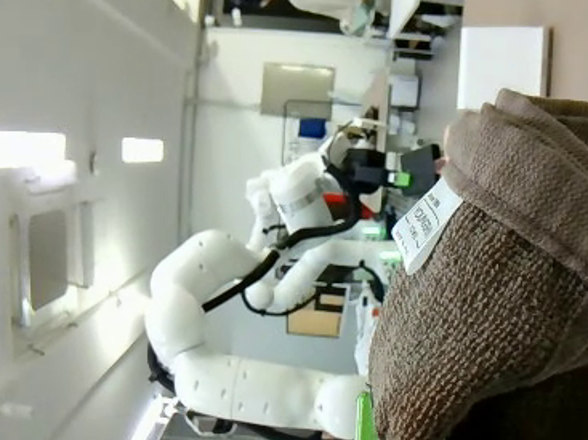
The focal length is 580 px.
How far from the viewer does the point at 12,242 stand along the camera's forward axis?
3043mm

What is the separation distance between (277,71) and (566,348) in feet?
18.737

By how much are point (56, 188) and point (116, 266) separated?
1016 mm

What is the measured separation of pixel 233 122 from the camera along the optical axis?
5.688 m

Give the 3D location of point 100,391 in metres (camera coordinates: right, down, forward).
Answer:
(-1.439, 1.217, 3.994)

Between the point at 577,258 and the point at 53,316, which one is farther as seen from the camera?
the point at 53,316

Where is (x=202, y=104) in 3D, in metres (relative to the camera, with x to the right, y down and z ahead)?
(-0.918, -1.143, 5.698)

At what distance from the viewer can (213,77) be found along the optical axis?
223.09 inches

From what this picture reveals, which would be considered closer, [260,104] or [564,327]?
[564,327]

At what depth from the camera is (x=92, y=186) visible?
397.4 cm

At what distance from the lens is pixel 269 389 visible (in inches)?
36.72

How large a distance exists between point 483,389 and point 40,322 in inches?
144.29

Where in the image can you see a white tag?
(426, 221)

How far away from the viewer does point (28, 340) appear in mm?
3163

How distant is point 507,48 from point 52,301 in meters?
3.376

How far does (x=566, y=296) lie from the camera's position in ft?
0.344

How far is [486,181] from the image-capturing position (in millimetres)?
113

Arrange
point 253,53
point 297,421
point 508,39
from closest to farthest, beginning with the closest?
point 508,39 < point 297,421 < point 253,53
